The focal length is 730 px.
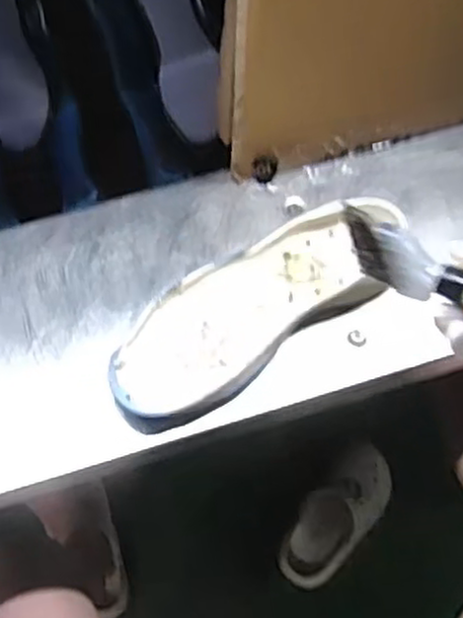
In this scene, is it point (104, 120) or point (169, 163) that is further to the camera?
point (104, 120)

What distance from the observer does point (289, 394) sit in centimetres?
64.1

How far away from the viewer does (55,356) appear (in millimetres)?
609

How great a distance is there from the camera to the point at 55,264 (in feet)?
2.12

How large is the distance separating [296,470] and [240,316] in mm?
672

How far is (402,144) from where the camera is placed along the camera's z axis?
733mm

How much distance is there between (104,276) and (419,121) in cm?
34.1

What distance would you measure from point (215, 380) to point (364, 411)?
73.9 cm

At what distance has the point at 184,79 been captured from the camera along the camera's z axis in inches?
31.20

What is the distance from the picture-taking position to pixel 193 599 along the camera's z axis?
1.19 metres

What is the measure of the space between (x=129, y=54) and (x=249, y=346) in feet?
1.35

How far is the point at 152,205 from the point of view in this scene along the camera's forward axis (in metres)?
0.69

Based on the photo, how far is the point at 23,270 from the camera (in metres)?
0.64

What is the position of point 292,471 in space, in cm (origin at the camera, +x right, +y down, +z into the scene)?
(9.4, 26.2, 122.9)

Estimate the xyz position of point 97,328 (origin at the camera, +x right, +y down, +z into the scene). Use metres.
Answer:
(-0.117, 0.016, 0.623)

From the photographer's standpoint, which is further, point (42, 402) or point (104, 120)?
point (104, 120)

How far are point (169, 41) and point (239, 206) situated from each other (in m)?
0.24

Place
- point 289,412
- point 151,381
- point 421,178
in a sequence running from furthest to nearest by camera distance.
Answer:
1. point 421,178
2. point 289,412
3. point 151,381

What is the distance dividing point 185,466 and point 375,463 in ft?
1.05

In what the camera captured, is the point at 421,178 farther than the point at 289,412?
Yes

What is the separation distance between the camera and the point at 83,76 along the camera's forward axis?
0.84m

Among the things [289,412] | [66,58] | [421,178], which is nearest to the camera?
[289,412]

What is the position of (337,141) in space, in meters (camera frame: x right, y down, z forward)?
(0.097, -0.159, 0.699)
